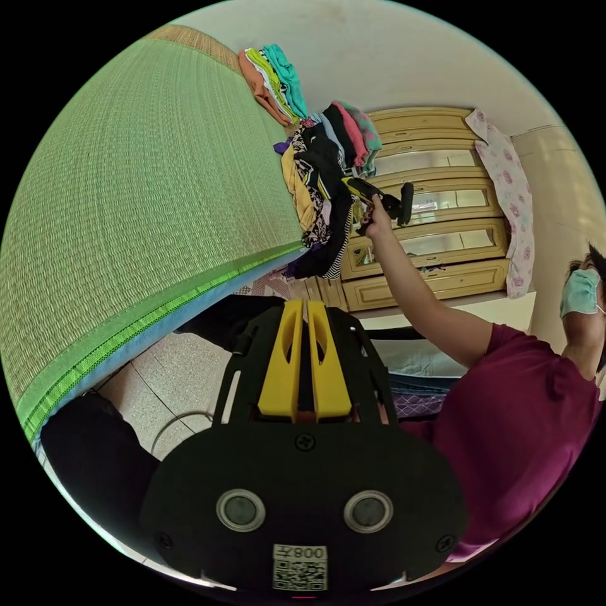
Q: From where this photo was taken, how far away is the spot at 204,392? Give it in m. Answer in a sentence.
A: In this image, the depth of the spot at 204,392 is roughly 0.690 meters.
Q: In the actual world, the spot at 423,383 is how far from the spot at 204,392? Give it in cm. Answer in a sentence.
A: The distance of the spot at 423,383 from the spot at 204,392 is about 96.9 centimeters.
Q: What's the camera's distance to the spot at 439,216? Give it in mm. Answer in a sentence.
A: The camera is separated from the spot at 439,216 by 1086 millimeters.
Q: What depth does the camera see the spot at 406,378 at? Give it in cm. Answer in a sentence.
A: In camera coordinates, the spot at 406,378 has a depth of 64.7 centimeters.
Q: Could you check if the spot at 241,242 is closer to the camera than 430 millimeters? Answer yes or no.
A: yes
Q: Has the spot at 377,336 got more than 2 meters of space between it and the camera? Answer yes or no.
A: no
